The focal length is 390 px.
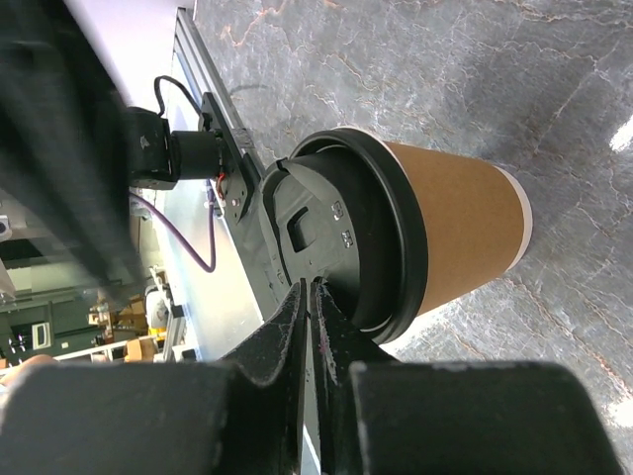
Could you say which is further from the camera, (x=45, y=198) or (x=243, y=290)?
(x=243, y=290)

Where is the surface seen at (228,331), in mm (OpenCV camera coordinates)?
(-133, 144, 601)

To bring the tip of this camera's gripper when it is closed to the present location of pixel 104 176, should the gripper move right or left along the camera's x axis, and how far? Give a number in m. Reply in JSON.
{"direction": "left", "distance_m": 0.072}

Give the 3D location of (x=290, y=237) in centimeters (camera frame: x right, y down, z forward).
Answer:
(-1.0, 0.0, 16.4)

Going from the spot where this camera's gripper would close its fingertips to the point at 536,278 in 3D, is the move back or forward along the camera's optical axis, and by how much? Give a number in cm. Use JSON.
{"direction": "forward", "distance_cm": 3.6}

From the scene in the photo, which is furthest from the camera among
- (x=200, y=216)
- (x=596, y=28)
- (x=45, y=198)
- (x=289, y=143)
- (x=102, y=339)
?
(x=102, y=339)

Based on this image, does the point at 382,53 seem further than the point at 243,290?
No

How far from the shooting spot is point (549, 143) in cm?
17.3

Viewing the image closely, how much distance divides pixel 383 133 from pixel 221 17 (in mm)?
352

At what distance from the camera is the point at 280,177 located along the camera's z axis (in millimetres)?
162

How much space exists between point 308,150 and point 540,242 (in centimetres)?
11.8

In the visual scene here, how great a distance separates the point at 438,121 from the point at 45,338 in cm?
550.9

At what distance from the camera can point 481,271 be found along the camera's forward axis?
164 millimetres

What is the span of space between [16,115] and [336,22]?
0.243 metres

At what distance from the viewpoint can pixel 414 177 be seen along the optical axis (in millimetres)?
136

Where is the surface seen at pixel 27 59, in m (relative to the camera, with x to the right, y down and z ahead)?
(-0.085, -0.053, 0.114)

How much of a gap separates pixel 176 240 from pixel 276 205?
2.418 feet

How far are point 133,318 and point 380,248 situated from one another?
5264 millimetres

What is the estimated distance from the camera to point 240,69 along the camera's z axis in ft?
1.492

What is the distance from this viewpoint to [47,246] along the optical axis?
0.124 metres

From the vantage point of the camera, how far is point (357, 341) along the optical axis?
0.089 m

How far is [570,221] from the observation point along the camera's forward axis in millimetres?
170

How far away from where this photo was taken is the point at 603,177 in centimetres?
15.7

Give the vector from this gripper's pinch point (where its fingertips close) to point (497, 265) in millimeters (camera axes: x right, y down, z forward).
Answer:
(84, -8, 24)

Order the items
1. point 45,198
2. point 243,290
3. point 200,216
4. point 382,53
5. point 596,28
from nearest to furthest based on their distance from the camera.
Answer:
point 45,198 < point 596,28 < point 382,53 < point 243,290 < point 200,216

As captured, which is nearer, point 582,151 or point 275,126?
point 582,151

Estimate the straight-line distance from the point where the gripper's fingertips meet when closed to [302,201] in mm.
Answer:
35
